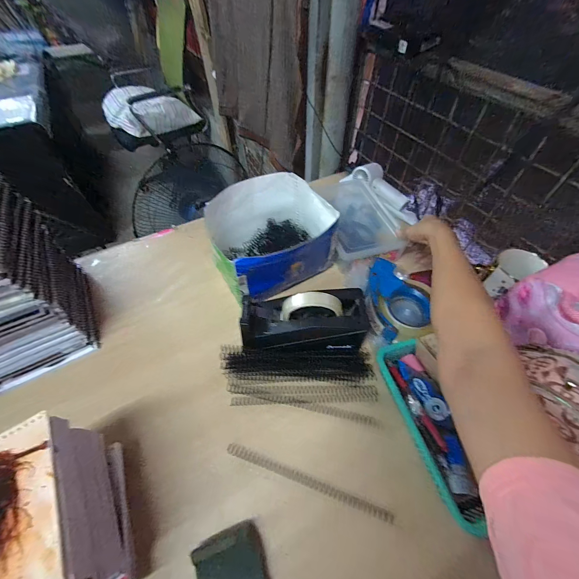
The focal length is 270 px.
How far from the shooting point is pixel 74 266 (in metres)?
0.55

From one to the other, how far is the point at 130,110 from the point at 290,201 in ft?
6.26

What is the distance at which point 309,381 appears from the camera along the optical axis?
0.43 m

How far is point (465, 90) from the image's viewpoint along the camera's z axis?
0.46 metres

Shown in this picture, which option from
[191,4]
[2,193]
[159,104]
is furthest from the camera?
[159,104]

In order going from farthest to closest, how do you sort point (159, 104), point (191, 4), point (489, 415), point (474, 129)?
1. point (159, 104)
2. point (191, 4)
3. point (474, 129)
4. point (489, 415)

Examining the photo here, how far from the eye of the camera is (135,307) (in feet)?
1.75

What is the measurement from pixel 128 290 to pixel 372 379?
19.80 inches

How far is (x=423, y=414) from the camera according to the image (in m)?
0.36

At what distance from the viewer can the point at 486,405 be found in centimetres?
22.5

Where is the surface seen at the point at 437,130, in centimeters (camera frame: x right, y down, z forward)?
(30.4, -32.7, 54.7)

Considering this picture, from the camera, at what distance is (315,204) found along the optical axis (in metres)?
0.54

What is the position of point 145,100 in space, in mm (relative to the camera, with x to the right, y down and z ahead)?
(-1010, -1329, 1873)

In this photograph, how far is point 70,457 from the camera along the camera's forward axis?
27.5 cm

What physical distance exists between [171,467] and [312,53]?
89.6 centimetres

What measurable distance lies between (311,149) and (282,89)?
0.687 ft

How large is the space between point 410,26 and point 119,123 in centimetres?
217.8

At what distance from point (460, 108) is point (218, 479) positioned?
2.431 feet

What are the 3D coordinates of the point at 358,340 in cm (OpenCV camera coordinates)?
(11.3, 8.3, 43.5)

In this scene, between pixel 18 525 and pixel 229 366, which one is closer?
pixel 18 525

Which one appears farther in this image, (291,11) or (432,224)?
(291,11)

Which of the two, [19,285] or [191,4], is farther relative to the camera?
[191,4]

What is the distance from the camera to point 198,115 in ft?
6.44
